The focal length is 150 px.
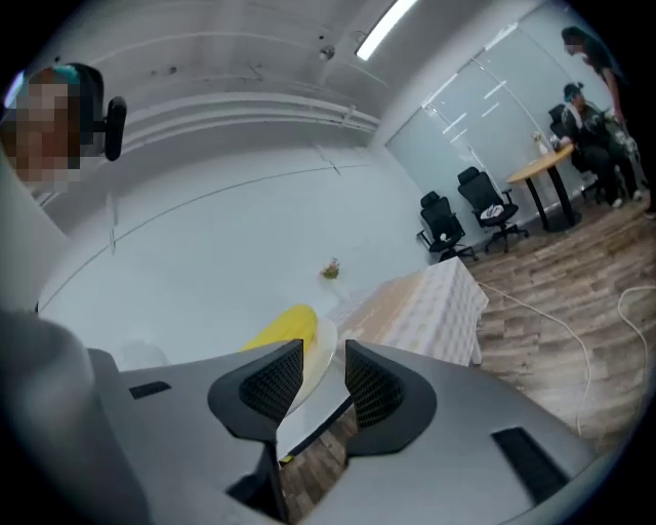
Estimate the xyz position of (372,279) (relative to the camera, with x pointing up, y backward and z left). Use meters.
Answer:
(-0.180, -1.536, -0.471)

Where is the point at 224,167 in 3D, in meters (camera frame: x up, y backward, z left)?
(0.960, -1.269, 1.031)

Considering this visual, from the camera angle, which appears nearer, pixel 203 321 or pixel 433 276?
pixel 433 276

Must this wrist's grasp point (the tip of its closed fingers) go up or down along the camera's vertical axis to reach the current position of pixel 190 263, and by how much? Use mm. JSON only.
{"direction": "up", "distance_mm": 44}

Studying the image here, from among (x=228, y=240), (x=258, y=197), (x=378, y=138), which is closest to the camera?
(x=228, y=240)

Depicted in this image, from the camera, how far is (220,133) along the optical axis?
138.1 centimetres

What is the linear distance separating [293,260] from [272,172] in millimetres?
1013

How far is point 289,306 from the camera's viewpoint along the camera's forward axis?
1.126m

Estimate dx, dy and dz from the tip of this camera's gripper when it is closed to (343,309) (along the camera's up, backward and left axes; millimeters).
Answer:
(-290, -983, -134)

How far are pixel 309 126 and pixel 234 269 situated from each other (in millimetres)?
2588

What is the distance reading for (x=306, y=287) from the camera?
123.0 cm

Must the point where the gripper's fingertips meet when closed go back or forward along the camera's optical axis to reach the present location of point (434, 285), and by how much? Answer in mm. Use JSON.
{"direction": "forward", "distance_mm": 474}

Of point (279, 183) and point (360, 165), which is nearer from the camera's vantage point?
point (279, 183)

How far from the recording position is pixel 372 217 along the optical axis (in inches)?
73.29

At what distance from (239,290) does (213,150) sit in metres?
1.605

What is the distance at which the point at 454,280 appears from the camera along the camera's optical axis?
0.532m

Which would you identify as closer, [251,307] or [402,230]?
[251,307]

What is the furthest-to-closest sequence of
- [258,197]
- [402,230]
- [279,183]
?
1. [402,230]
2. [279,183]
3. [258,197]

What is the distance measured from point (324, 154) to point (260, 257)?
1.759 m

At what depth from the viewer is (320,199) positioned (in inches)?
63.05

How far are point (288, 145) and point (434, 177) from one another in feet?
7.399

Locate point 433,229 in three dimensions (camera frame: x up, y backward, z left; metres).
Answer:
(0.531, -2.203, -1.734)

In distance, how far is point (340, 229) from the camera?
62.13 inches

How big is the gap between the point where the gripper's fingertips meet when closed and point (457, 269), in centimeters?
78.0

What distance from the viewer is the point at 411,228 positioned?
2206 millimetres

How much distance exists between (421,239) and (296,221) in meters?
1.993

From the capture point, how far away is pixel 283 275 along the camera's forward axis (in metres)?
1.184
